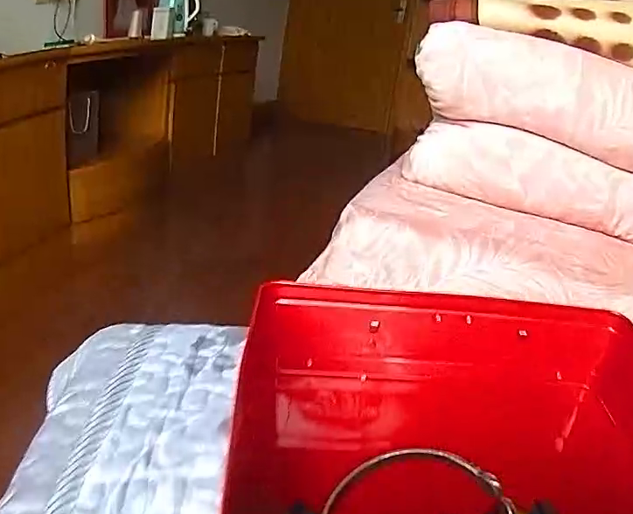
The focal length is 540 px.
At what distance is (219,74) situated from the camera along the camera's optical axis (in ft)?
8.148

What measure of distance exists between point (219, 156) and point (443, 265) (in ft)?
6.960

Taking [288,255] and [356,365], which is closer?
[356,365]

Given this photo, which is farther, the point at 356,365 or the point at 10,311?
the point at 10,311

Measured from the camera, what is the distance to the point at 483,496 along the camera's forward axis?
0.861ft

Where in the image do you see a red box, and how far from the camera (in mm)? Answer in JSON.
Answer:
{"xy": [463, 389], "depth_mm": 347}

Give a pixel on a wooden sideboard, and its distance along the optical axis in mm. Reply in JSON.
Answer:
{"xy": [9, 153], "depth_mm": 1392}

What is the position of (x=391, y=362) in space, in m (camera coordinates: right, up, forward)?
(0.049, -0.069, 0.348)

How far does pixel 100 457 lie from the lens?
10.64 inches

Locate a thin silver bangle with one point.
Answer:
(366, 485)

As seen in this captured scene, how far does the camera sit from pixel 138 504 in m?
0.243

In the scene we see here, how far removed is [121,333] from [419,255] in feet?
1.562

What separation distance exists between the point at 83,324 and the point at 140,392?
1.124 meters

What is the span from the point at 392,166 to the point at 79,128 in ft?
3.961

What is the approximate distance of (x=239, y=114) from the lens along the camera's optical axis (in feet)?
9.129

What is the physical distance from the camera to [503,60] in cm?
83.0

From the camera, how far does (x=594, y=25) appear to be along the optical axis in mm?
807

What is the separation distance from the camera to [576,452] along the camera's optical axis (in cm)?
32.0

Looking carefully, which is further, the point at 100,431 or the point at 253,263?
the point at 253,263

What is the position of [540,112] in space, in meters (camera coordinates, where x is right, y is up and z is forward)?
(0.356, 0.258, 0.826)
